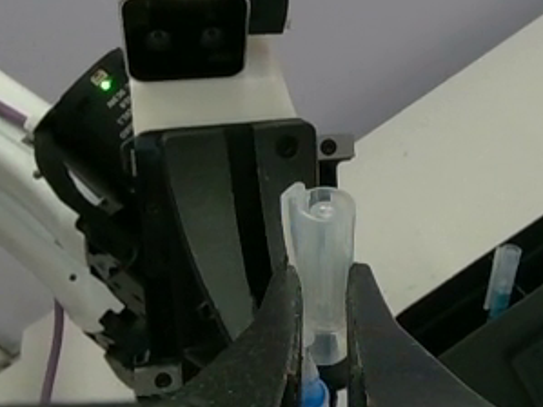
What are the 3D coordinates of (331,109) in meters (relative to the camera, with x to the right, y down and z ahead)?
(0.073, -0.113, 0.859)

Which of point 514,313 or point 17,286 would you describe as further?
point 17,286

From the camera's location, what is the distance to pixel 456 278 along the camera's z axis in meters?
0.46

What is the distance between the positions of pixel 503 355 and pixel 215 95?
270 mm

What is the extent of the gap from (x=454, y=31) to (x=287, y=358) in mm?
822

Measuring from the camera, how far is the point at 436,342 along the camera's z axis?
0.47 meters

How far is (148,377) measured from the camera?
25.6cm

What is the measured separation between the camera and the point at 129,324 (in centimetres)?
53.7

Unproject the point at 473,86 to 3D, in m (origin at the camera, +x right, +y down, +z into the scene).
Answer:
(0.230, -0.134, 0.794)

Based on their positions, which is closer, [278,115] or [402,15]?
[278,115]

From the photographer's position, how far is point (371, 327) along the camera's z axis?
0.10 metres

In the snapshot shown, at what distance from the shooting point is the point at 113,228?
1.184 ft

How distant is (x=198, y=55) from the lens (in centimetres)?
24.8

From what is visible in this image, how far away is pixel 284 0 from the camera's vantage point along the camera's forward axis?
0.815ft

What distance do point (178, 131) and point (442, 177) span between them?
50.7 cm

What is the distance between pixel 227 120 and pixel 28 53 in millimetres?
561

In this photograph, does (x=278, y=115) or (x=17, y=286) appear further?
(x=17, y=286)

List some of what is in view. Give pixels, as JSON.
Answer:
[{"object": "clear cap", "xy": [318, 253]}]
